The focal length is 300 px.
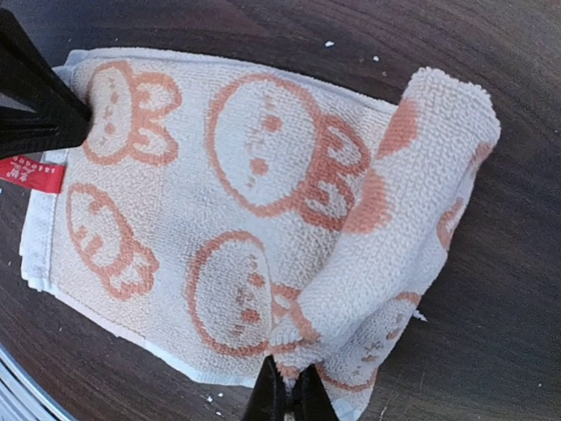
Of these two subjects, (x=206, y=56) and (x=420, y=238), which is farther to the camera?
(x=206, y=56)

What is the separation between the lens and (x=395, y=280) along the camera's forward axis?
0.234 ft

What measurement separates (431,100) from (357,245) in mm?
41

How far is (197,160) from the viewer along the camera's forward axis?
4.28 inches

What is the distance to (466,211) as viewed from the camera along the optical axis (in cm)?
11.1

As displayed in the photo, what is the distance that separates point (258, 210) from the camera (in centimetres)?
10.5

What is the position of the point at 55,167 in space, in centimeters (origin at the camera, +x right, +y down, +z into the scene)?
(-11.9, -2.2, 12.2)

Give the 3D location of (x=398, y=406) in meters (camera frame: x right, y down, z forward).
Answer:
(0.055, 0.096, 0.115)

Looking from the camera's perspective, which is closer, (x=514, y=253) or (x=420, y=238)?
(x=420, y=238)

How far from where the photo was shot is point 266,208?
10.4cm

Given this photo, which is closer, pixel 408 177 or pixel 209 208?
pixel 408 177

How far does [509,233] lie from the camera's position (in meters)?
0.108

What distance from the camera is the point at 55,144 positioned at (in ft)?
0.359

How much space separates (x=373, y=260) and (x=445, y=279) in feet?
0.215

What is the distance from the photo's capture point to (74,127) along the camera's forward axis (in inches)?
4.41

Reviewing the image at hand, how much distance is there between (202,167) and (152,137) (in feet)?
0.086

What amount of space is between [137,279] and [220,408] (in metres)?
0.078

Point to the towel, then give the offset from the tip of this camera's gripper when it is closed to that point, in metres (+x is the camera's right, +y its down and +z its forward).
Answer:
(176, 184), offset (-0.044, -0.064, 0.019)
